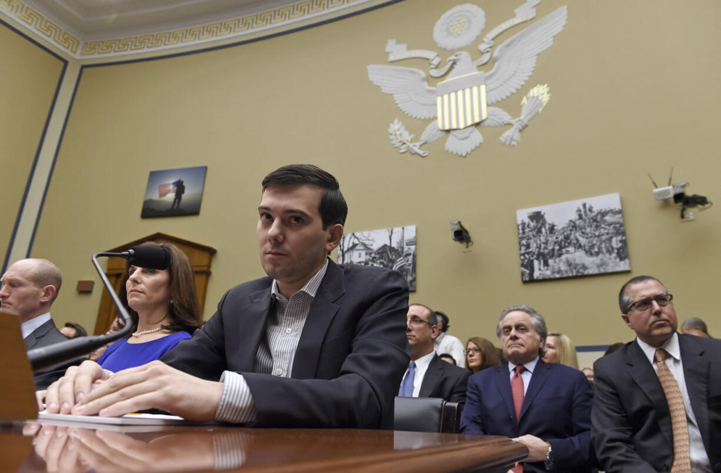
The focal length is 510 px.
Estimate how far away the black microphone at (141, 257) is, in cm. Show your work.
Edge pixels: (113, 252), (170, 259)
Actual size parallel to the image plane: about 15.2 cm
Apparent size = sqrt((170 - 113)^2 + (259 - 252)^2) = 57 px
Distance from the camera = focal length * actual size / apparent size = 510 * 15.2 / 57 = 136.0 cm
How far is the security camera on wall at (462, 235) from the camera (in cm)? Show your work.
Edge pixels: (460, 220), (466, 247)
Actual size parallel to the image plane: about 33.9 cm
Apparent size = sqrt((466 - 460)^2 + (247 - 220)^2) = 28 px
Distance from the camera = focal length * actual size / apparent size = 510 * 33.9 / 28 = 617.5 cm
